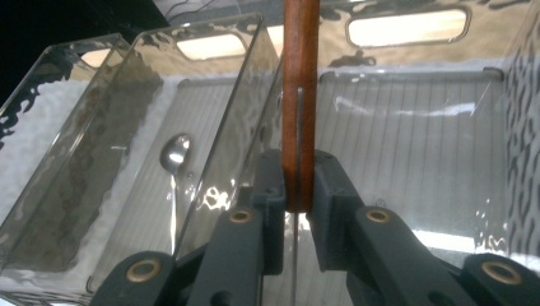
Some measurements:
Operator: need distance the knife at (x=301, y=96) to the spot at pixel (x=496, y=73)
Robot: 22.0 centimetres.
Operator: What depth would a depth sensor at the camera report for the knife at (x=301, y=96)?
Robot: 8.3 centimetres.
Operator: So how far away from us is the spot at pixel (x=496, y=73) in this picture?
Robot: 21.7 centimetres.
